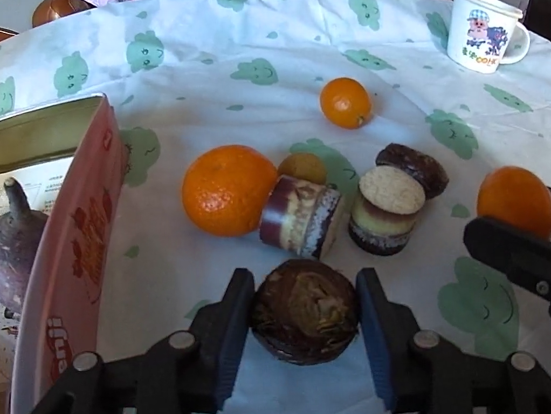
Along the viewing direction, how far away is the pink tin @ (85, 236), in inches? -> about 4.9 in
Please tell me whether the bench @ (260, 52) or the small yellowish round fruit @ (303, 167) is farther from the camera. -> the bench
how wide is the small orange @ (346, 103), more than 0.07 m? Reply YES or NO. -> NO
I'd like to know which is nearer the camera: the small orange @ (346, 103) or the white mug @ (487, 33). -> the small orange
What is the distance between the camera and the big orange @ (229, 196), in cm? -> about 14.0 cm
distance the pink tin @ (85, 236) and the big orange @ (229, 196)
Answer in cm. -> about 7.1 cm
